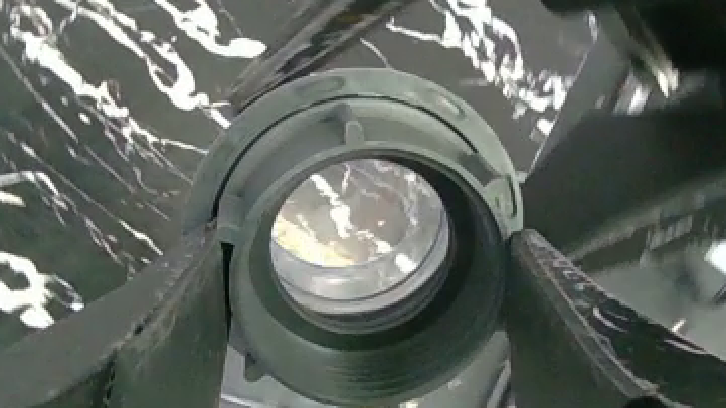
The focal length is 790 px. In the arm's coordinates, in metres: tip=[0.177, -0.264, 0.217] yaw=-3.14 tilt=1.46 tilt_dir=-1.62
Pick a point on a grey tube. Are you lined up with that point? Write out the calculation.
Grey tube: pixel (365, 366)
Where the gripper would land if it went straight down: (336, 277)
Gap right in the image ≈ 0.005 m
Gap up in the image ≈ -0.019 m
Image right, in the arm's axes = (cos(yaw), sin(yaw)) = (cos(-3.14), sin(-3.14)) = (-1.000, -0.002)
Image up, in the arm's axes = (-sin(yaw), cos(yaw)) = (0.002, -1.000)
Move = gap right × image right + gap up × image up = 0.005 × (-1.000, -0.002) + (-0.019) × (0.002, -1.000) = (-0.005, 0.019) m
Goal = tip + move = (0.177, -0.264) + (-0.005, 0.019) = (0.172, -0.245) m
Distance to move = √((-0.005)² + 0.019²) = 0.01965 m
Lined up (within 0.02 m)? 0.01965 < 0.02, so yes
